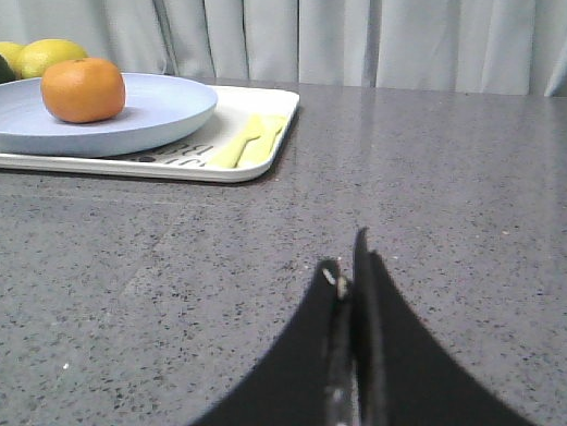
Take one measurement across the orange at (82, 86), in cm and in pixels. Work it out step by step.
Physical size ≈ 5.8 cm
Edges: (78, 59), (87, 121)
Size in pixels = √((87 - 78)² + (121 - 59)²) = 63 px
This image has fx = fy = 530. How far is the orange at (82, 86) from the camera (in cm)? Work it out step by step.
Distance from the camera = focal length × physical size / size in pixels = 530 × 5.8 / 63 = 48.8 cm
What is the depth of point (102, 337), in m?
0.25
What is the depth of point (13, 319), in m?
0.26
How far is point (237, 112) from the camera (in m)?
0.60
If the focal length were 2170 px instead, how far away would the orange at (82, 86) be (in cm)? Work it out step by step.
Distance from the camera = focal length × physical size / size in pixels = 2170 × 5.8 / 63 = 199.8 cm
